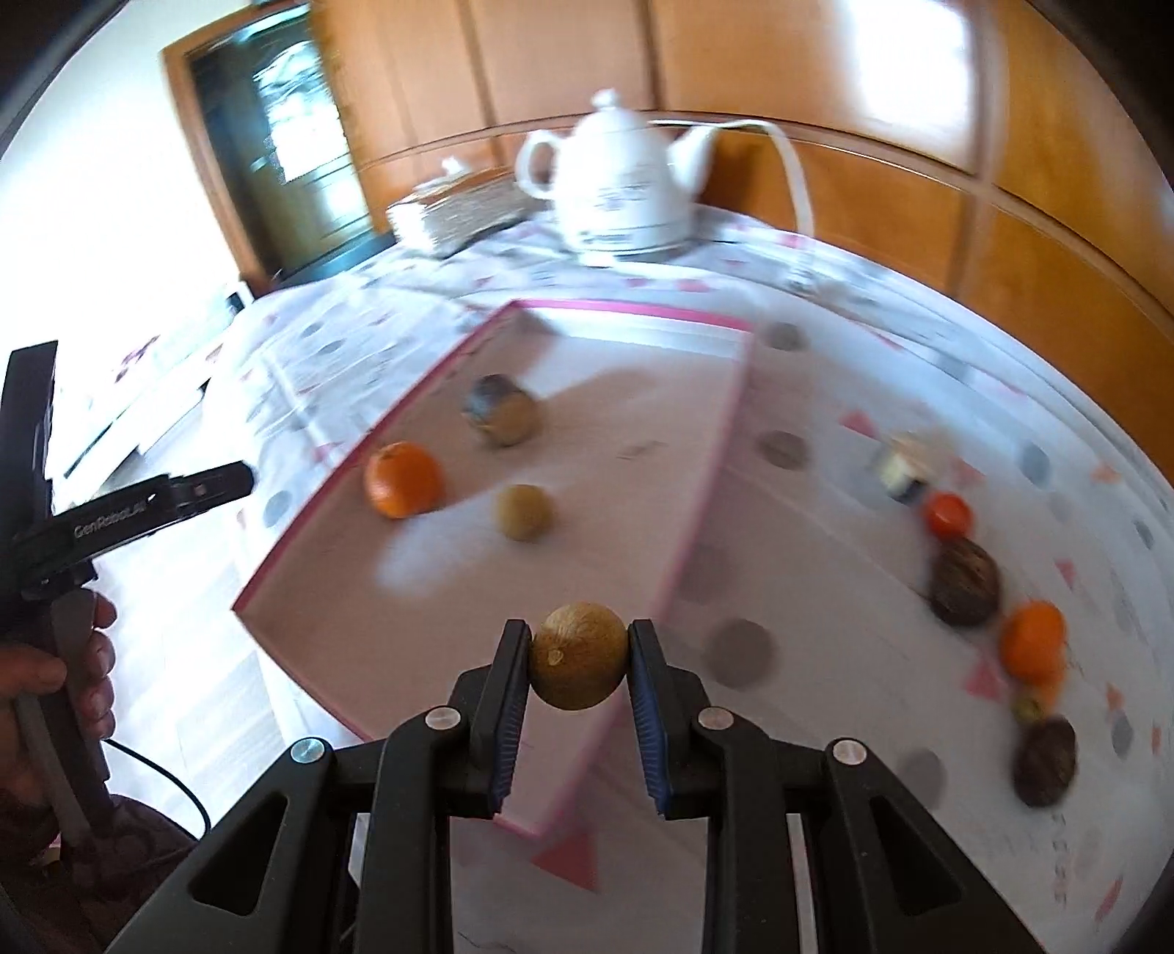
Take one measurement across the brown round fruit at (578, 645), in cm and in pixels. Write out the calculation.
True size ~ 2.7 cm
Opposite edges: (578, 602), (578, 709)
Size in pixels = 709 - 602 = 107 px
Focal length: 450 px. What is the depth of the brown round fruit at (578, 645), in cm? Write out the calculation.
Depth = focal length * true size / size in pixels = 450 * 2.7 / 107 = 11.4 cm
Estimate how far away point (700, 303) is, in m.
0.308
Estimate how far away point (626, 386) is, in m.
0.274
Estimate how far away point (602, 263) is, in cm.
41.4
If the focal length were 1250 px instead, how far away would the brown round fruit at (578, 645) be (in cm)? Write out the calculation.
Depth = focal length * true size / size in pixels = 1250 * 2.7 / 107 = 31.5 cm
